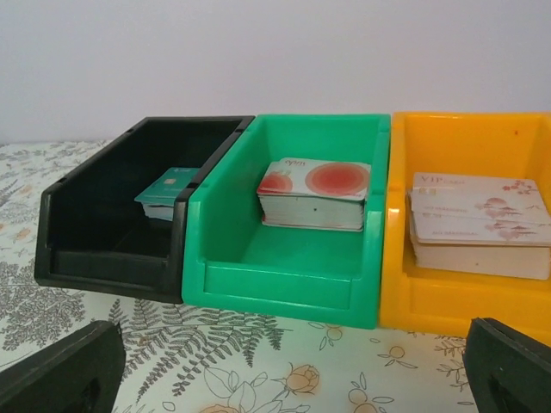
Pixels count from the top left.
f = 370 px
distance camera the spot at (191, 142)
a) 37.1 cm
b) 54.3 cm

a)

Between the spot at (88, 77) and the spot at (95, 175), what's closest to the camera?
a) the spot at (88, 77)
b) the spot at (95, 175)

b)

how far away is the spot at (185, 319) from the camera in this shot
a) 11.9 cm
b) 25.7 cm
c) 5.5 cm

b)

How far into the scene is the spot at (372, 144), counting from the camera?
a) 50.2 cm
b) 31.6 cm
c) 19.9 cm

b)

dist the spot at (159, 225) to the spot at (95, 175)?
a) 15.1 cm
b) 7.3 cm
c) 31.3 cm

b)

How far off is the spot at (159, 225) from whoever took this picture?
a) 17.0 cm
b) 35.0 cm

b)

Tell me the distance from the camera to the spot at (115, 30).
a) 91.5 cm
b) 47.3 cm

b)

